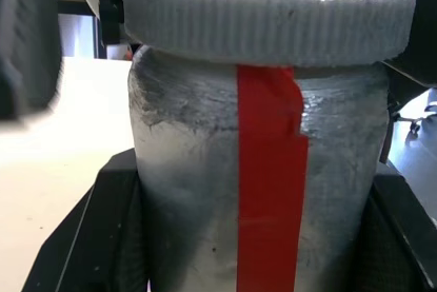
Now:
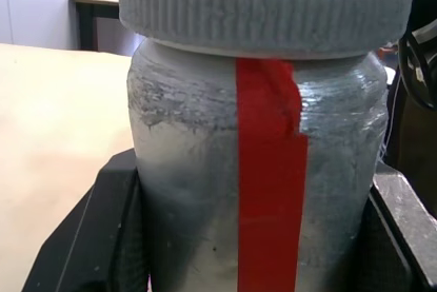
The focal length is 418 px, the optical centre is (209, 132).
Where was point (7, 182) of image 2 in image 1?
out of view
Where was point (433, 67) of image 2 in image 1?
hidden
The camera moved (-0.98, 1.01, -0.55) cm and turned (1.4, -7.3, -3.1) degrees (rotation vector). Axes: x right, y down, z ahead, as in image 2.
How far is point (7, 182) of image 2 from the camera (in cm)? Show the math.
Same point in image 1: out of view, so can't triangulate
Estimated depth ≈ 34.6 cm
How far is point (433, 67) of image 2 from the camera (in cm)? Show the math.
Same point in image 1: hidden, so can't triangulate
Estimated depth ≈ 31.6 cm
